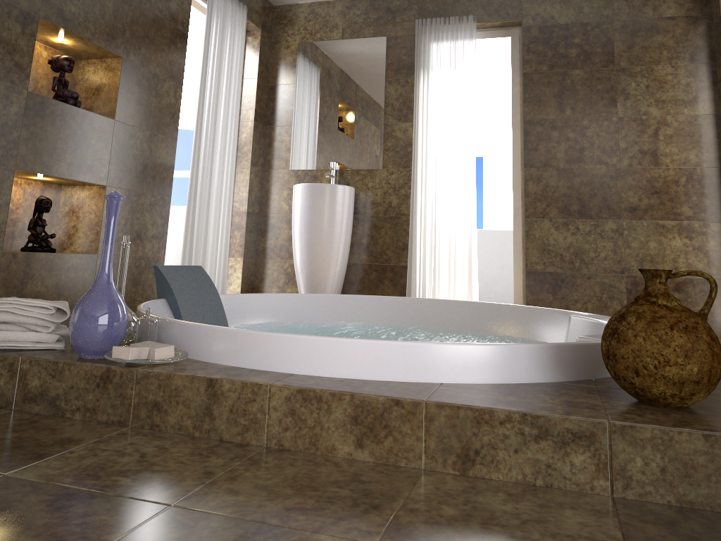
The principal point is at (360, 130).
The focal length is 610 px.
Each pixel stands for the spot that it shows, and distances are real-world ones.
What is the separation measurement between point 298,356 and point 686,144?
11.7 ft

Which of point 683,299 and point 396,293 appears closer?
point 683,299

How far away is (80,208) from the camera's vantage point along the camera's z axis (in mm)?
3238

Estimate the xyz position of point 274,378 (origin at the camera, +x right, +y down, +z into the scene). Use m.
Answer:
(-0.19, 0.55, 1.34)

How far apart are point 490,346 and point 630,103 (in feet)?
10.9

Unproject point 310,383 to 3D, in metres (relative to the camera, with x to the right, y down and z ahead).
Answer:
(-0.11, 0.54, 1.30)

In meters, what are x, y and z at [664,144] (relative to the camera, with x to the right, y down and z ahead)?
(2.06, 0.09, 4.12)

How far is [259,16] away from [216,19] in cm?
77

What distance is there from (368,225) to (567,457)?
3.52 m

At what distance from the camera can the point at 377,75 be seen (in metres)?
4.83

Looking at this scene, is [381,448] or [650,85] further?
[650,85]

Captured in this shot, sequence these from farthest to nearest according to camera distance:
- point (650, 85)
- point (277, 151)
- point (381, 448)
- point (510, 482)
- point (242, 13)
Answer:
point (277, 151) > point (242, 13) > point (650, 85) > point (381, 448) > point (510, 482)

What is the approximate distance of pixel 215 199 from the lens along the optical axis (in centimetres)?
420

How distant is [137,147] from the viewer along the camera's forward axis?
3474 mm

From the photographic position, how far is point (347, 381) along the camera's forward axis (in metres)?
1.34

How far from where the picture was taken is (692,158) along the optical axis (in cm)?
405

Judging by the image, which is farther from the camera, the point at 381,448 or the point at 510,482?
the point at 381,448

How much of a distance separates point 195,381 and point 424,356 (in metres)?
0.51

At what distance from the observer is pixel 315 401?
4.11 feet

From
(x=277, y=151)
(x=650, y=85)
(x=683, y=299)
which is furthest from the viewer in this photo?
(x=277, y=151)

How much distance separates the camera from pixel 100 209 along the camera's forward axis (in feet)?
10.5

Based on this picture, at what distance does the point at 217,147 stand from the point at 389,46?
159cm

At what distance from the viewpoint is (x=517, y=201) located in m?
4.42
